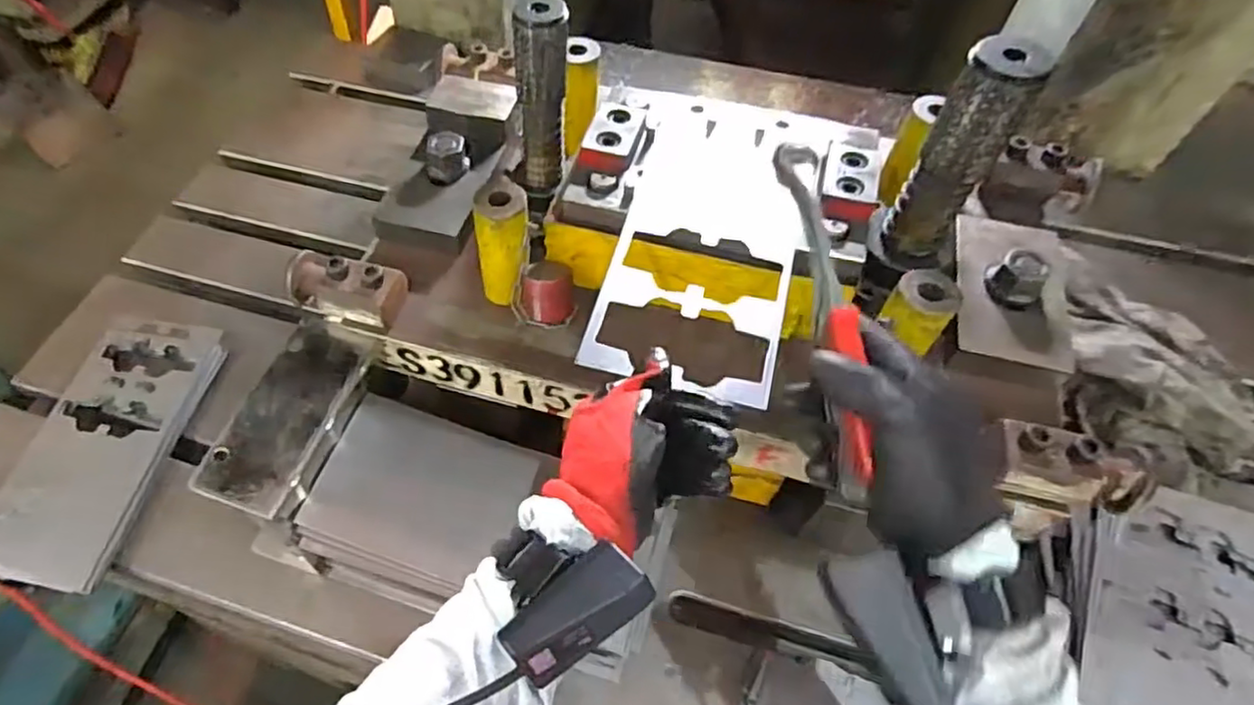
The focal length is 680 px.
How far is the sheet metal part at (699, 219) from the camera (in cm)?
48.7
